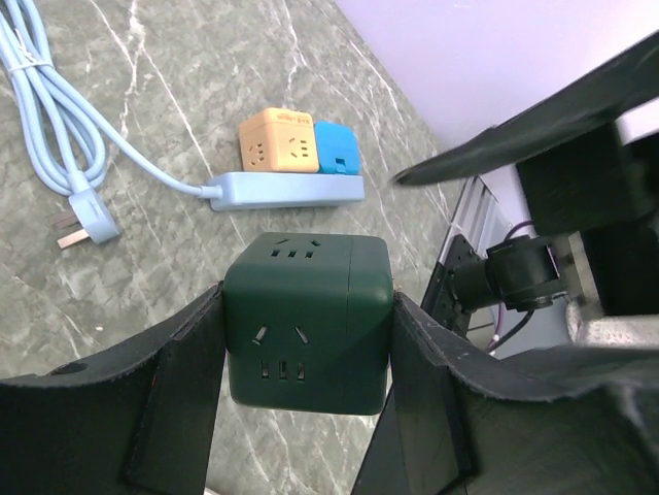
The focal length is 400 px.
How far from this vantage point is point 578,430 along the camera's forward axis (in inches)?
1.54

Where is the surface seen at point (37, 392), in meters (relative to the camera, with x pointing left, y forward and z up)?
(0.034, 0.047, -0.017)

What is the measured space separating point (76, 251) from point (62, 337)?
0.198 feet

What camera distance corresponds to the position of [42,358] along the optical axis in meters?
0.248

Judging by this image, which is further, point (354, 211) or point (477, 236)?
point (477, 236)

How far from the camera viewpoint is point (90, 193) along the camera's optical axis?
265 mm

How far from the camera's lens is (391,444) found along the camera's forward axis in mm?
406

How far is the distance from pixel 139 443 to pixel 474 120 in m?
0.732

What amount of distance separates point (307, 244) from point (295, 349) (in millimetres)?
41

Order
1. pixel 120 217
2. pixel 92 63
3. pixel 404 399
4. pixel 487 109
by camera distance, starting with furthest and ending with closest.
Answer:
1. pixel 487 109
2. pixel 92 63
3. pixel 120 217
4. pixel 404 399

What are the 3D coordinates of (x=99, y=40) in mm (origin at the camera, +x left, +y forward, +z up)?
(198, 346, 181)

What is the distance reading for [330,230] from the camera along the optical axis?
45.4 cm

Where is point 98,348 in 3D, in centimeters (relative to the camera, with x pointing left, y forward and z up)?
(15.5, 26.9, -6.6)

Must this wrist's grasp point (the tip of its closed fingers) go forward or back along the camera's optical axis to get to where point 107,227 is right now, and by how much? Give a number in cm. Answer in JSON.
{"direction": "forward", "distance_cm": 11.9}

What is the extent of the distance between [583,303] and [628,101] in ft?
0.302

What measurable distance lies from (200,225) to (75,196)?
10.3 centimetres

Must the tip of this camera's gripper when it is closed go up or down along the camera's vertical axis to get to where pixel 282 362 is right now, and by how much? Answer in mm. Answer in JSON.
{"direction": "down", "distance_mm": 21}

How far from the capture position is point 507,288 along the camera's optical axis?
1.568 ft

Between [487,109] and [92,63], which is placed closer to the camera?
[92,63]

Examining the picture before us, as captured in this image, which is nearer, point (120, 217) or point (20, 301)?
point (20, 301)

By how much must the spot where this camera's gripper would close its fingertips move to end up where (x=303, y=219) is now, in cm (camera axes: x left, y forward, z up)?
(2.1, 28.3, 5.1)

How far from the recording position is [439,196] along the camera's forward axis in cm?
64.2

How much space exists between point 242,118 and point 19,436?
41.2 centimetres

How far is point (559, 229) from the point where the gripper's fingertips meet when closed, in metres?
0.120

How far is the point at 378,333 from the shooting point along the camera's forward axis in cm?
13.1

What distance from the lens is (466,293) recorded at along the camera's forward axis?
0.539 m

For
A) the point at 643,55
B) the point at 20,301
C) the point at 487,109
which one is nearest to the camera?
the point at 643,55
